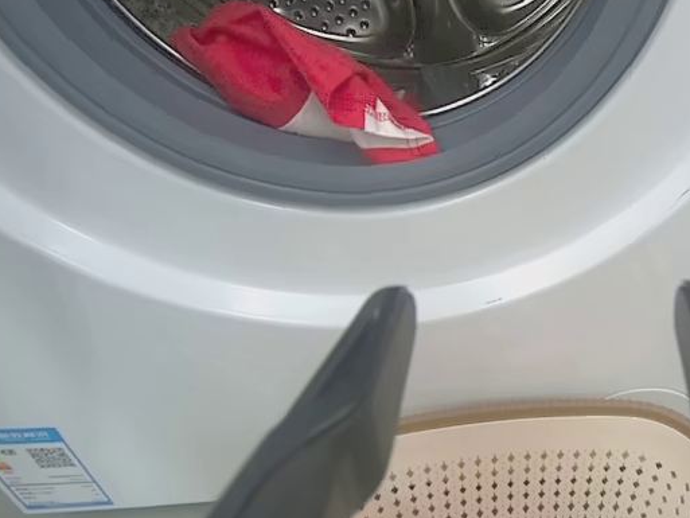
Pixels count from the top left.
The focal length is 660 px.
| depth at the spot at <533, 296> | 40.9 centimetres |
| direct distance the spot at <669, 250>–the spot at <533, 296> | 9.2 centimetres |
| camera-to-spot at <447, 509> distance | 51.9 centimetres |
